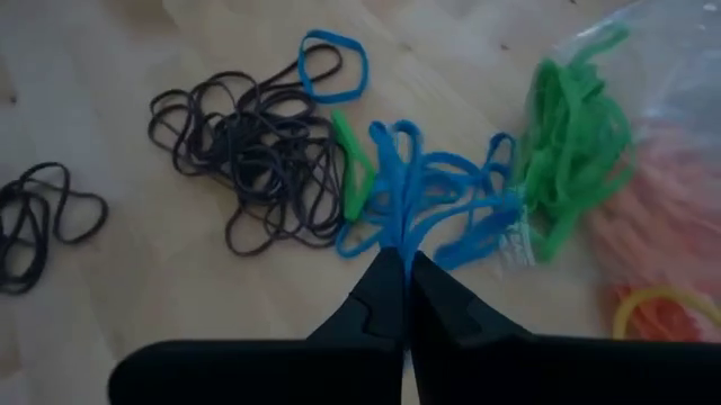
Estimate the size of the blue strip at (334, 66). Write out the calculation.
Real size ≈ 5.1 cm
Opposite edges: (299, 66), (368, 66)
Size in pixels = 368 − 299 = 69 px
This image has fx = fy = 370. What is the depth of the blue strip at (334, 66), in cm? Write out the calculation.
Distance = focal length × real size ÷ size in pixels = 370 × 5.1 ÷ 69 = 27.3 cm
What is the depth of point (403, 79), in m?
0.256
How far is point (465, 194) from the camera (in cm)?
21.6
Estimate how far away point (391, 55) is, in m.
0.266
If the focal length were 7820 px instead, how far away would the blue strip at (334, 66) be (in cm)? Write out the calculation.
Distance = focal length × real size ÷ size in pixels = 7820 × 5.1 ÷ 69 = 578.0 cm
